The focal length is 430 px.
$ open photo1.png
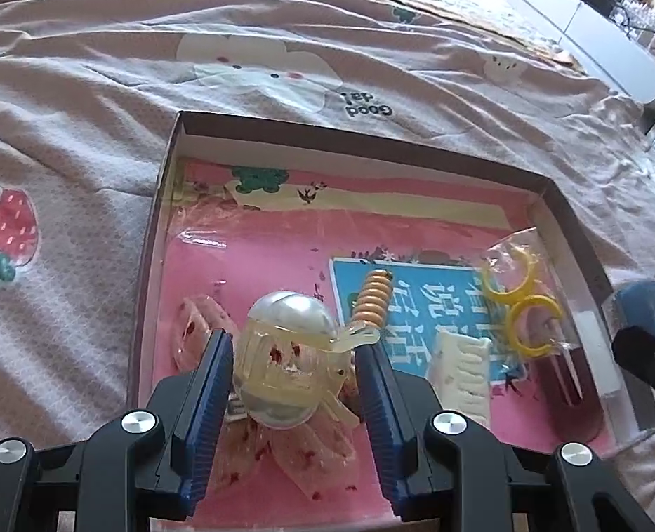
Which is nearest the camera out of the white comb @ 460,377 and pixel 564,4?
the white comb @ 460,377

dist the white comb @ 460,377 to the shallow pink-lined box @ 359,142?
~166 mm

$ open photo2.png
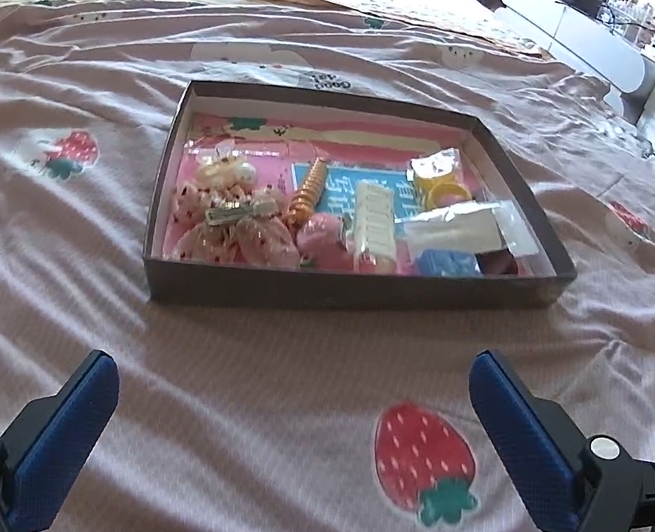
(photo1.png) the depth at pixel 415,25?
~509 mm

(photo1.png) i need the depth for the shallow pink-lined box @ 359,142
~279 mm

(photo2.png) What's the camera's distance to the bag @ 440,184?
~340 mm

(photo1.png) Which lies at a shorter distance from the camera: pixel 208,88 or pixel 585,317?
pixel 585,317

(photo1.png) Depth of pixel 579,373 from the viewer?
~223 mm

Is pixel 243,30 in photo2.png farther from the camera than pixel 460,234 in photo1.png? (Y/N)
Y

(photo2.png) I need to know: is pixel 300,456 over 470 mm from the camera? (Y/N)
N

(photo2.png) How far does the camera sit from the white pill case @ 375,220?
~274 mm

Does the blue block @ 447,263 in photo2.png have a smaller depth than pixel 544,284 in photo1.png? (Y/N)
N

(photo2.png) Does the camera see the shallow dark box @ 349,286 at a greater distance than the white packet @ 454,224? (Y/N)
N

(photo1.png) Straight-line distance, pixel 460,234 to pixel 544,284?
~77 mm

